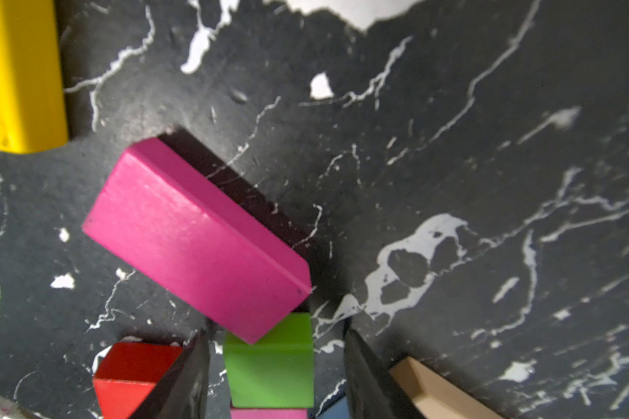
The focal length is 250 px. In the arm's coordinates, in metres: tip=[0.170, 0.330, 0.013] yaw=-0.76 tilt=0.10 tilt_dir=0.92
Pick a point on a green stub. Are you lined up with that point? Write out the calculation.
Green stub: pixel (270, 365)
Going straight down, the gripper lands at: (279, 343)
Offset right in the picture ~ -0.003 m
Offset up in the picture ~ 0.003 m
Picture right, in the arm's axes = (cos(yaw), sin(yaw)) = (cos(-0.76), sin(-0.76)) = (0.725, -0.689)
Picture up, in the arm's axes = (-sin(yaw), cos(yaw)) = (0.689, 0.725)
Move = offset right * picture right + offset up * picture up = -0.003 * (0.725, -0.689) + 0.003 * (0.689, 0.725) = (0.000, 0.004) m
New position = tip + move = (0.170, 0.330) + (0.000, 0.004) = (0.170, 0.334) m
Distance to move = sqrt(0.000**2 + 0.004**2) = 0.004 m
Lined up (within 0.02 m)? 0.004 < 0.02, so yes
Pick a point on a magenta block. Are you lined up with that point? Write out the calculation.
Magenta block: pixel (198, 239)
Going straight down, the gripper lands at: (279, 343)
Offset right in the picture ~ -0.021 m
Offset up in the picture ~ 0.049 m
Picture right, in the arm's axes = (cos(yaw), sin(yaw)) = (cos(-0.76), sin(-0.76)) = (0.725, -0.689)
Picture up, in the arm's axes = (-sin(yaw), cos(yaw)) = (0.689, 0.725)
Move = offset right * picture right + offset up * picture up = -0.021 * (0.725, -0.689) + 0.049 * (0.689, 0.725) = (0.019, 0.050) m
New position = tip + move = (0.170, 0.330) + (0.019, 0.050) = (0.189, 0.380) m
Distance to move = sqrt(0.019**2 + 0.050**2) = 0.053 m
Lined up (within 0.02 m)? 0.053 >= 0.02, so no
